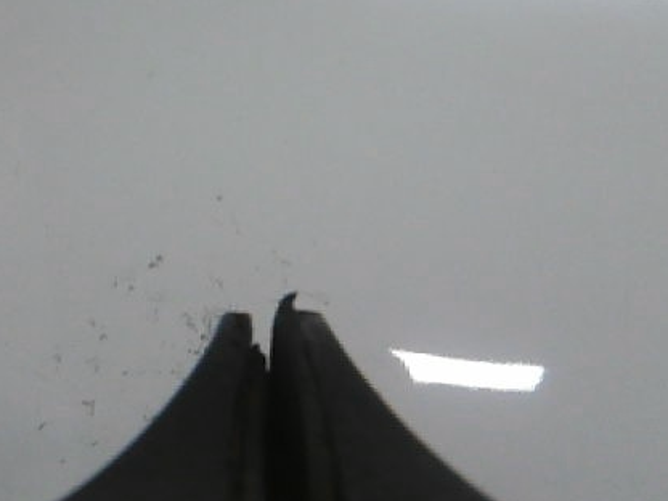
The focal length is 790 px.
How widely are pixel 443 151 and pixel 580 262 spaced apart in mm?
82

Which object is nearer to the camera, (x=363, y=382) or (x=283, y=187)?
(x=363, y=382)

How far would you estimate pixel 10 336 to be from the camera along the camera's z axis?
0.343 meters

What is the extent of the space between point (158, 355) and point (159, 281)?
0.108 feet

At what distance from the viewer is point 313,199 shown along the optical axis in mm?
373

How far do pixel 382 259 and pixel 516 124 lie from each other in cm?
9.7

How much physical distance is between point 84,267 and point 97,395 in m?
0.057

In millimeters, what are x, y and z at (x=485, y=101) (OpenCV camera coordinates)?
(75, -74, 393)

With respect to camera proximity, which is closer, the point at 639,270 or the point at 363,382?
the point at 363,382

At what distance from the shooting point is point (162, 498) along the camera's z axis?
0.232 ft

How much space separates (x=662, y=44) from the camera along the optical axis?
16.24 inches

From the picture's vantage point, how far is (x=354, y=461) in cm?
8.1

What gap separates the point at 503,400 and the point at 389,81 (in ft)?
0.523

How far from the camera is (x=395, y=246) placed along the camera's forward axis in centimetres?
37.4

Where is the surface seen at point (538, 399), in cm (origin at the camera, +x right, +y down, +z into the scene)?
(9.2, 6.6, 37.1)

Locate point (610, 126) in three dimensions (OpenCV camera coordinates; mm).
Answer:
(137, -62, 401)

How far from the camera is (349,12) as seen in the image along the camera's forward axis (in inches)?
15.37

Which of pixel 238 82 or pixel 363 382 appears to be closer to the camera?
pixel 363 382

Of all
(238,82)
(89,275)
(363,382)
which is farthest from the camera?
(238,82)

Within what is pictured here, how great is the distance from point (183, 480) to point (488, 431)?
0.308 m

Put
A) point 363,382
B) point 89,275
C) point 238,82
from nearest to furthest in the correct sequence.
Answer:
point 363,382 < point 89,275 < point 238,82

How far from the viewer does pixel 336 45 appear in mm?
386

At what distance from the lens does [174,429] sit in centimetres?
8.6
